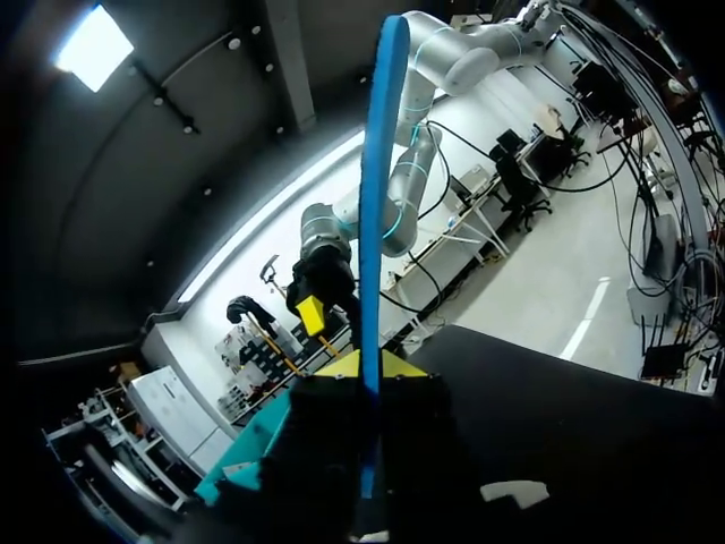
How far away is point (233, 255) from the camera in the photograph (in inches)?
123.70

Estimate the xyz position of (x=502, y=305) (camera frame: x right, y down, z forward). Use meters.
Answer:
(1.191, 0.344, 1.863)

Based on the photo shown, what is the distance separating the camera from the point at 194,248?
9.082 feet

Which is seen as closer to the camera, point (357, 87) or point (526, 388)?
point (526, 388)

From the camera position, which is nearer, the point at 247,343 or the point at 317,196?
the point at 247,343

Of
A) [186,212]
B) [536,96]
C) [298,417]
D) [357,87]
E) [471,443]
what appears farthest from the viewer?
[536,96]

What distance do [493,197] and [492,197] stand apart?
0.068ft

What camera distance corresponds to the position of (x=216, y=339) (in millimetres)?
3066

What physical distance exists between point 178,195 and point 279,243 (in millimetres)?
1619

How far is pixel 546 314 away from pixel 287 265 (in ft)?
9.761

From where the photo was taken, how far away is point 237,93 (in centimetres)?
177.8

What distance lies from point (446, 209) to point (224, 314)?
363.5 centimetres

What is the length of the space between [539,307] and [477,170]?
2686mm

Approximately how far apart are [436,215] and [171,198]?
3632mm

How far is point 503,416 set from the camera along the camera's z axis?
0.228 meters

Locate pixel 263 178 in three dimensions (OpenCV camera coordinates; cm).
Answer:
(-143.3, -120.6, 289.2)

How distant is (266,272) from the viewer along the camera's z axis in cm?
235.4

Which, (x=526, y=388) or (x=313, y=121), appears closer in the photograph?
(x=526, y=388)

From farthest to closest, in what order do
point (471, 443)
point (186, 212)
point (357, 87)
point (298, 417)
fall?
1. point (357, 87)
2. point (186, 212)
3. point (471, 443)
4. point (298, 417)

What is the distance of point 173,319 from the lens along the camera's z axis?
9.614ft

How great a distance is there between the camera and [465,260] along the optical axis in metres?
3.232

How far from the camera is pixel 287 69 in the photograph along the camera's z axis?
1.699 metres

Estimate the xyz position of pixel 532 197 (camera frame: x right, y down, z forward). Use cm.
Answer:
(220.2, -91.9, 254.1)
